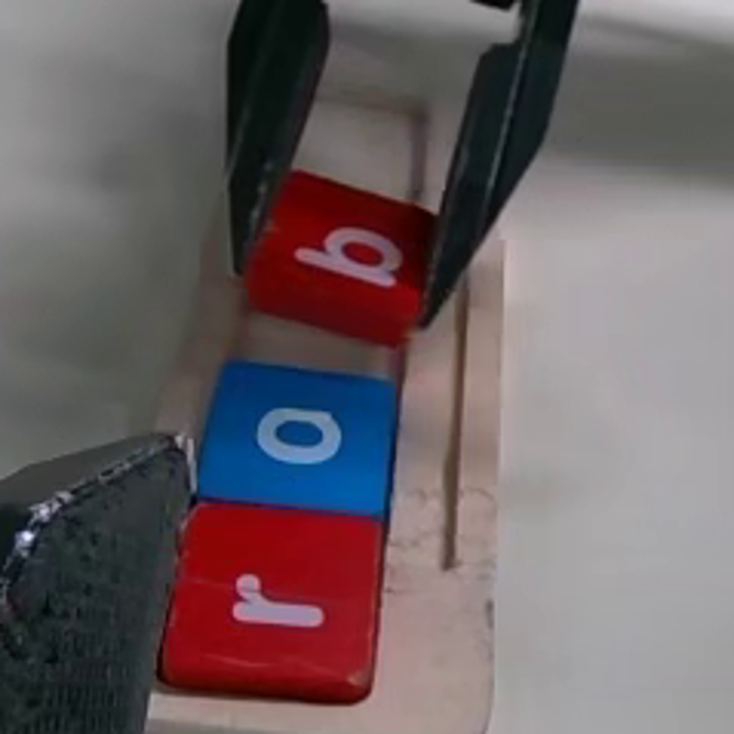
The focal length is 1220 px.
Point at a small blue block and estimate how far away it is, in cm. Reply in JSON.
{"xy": [299, 440], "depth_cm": 20.7}
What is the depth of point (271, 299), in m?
0.226
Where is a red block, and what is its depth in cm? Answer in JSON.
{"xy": [271, 618], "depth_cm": 18.5}
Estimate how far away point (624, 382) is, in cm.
24.5
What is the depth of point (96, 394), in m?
0.218
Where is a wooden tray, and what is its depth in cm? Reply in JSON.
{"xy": [422, 717], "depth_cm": 18.4}
